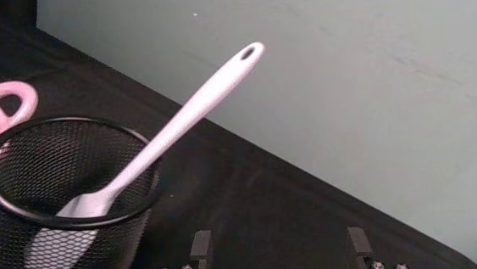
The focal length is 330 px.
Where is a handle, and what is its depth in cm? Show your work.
Pixel: (229, 75)
Edges: (108, 196), (261, 43)
Size in the image = sqrt((261 - 108)^2 + (196 - 43)^2) = 216 px
True size ≈ 13.5 cm
Depth = focal length * true size / size in the image = 330 * 13.5 / 216 = 20.6 cm
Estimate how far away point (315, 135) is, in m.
0.764
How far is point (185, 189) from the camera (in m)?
0.342
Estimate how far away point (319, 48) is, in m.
0.688
